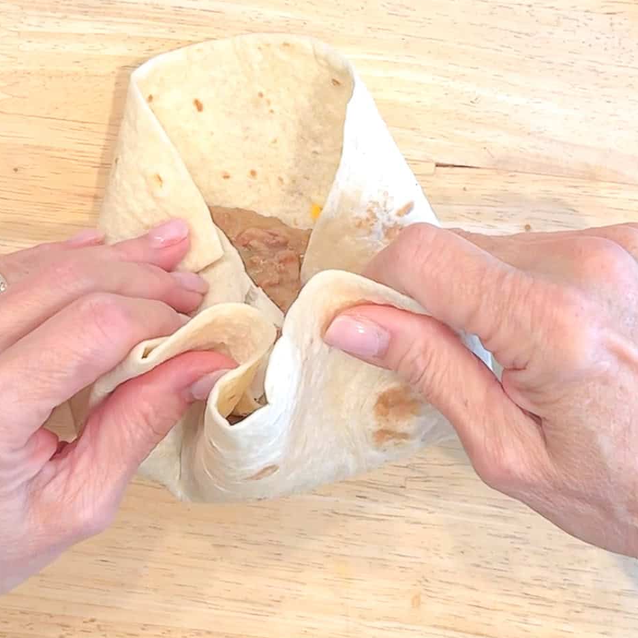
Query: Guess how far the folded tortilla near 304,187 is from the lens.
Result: ~45.8 cm.
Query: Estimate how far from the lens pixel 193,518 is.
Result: ~47.0 cm.
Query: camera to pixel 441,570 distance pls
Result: ~46.8 cm.
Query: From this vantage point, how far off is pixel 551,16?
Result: ~47.8 cm.
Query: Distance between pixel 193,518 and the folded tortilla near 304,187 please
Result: ~11.5 cm.
